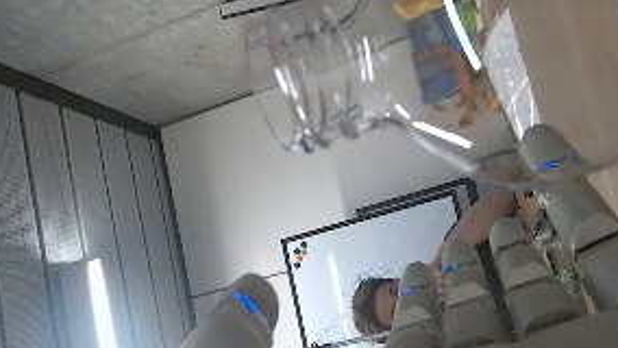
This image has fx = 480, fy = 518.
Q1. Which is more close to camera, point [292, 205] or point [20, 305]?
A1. point [20, 305]

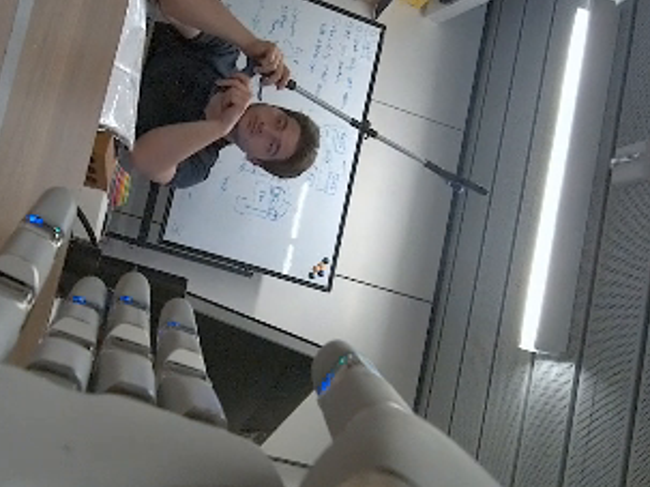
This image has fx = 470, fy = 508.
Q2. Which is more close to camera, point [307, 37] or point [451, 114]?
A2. point [307, 37]

